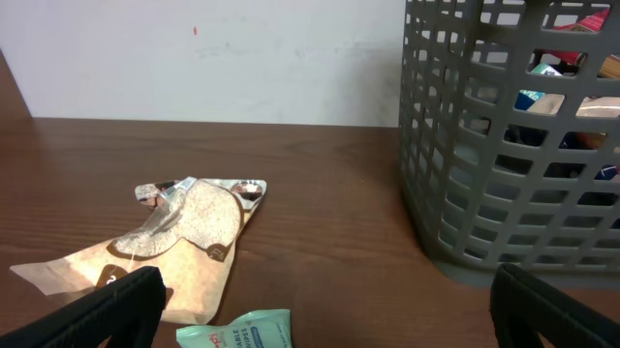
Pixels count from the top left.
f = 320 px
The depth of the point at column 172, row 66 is 22.1 inches.
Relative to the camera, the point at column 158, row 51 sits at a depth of 21.6 inches.
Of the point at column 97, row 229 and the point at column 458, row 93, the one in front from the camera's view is the point at column 458, row 93.
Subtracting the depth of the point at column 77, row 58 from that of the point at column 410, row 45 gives -9.0 inches.
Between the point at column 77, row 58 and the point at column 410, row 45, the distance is 22.8 inches.
